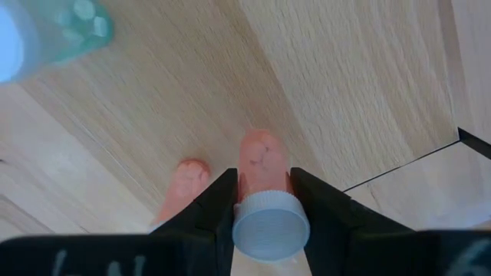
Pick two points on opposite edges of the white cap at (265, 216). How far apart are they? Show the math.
Physical span ≈ 2.4 cm
Edge pixels: (258, 192), (280, 260)
Span in the image = √((280 - 258)² + (260 - 192)²) = 71 px
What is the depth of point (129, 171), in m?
0.21
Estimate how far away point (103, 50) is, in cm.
12.4
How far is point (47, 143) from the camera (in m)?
0.20
